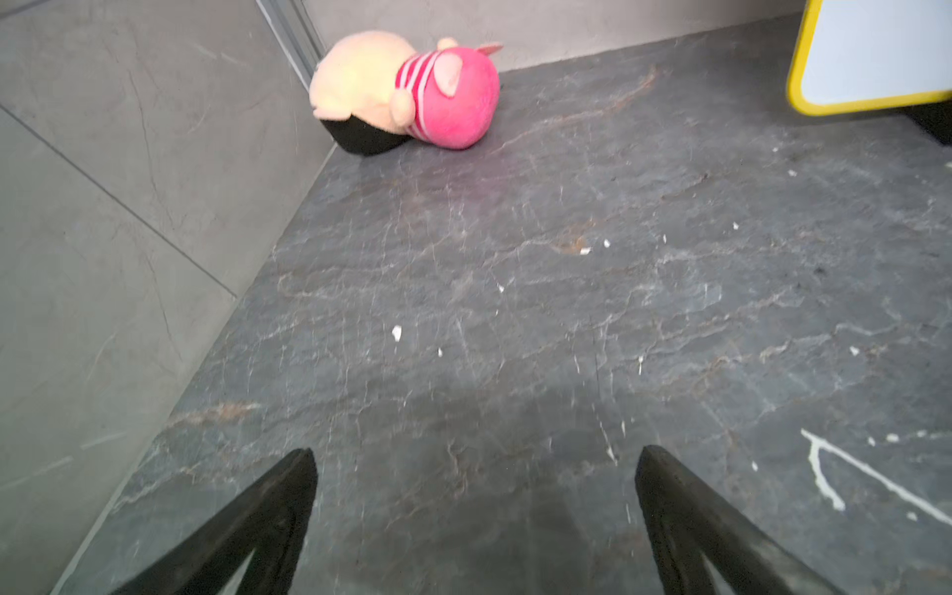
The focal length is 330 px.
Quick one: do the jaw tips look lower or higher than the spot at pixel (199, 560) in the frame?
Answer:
The jaw tips are higher in the frame.
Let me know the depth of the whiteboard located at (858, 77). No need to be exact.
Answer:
Roughly 0.20 meters.
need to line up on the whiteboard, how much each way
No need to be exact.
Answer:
That's 0.23 meters right and 0.10 meters up.
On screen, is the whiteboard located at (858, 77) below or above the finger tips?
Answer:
In the picture, the whiteboard located at (858, 77) is above the finger tips.
